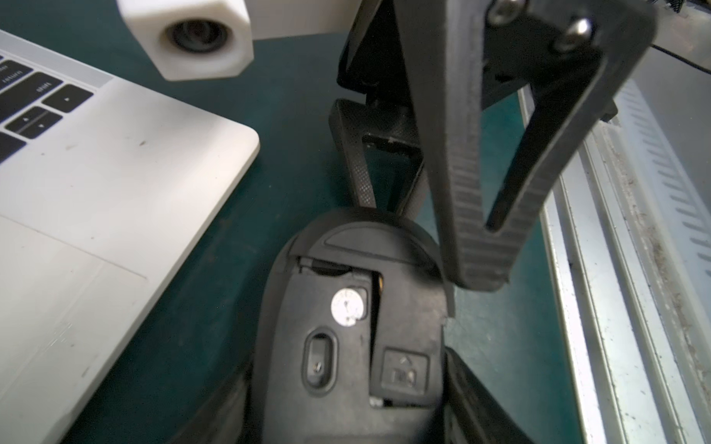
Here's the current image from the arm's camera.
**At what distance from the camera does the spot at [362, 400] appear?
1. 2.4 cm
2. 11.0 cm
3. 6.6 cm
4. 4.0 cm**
3

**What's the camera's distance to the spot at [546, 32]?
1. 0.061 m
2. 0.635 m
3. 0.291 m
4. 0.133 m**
1

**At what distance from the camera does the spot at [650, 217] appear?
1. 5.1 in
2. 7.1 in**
2

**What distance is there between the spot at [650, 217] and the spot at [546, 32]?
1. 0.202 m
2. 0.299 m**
1

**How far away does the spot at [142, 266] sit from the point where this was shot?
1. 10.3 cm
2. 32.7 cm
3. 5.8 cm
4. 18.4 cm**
1

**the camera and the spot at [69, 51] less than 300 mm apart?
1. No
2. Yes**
2

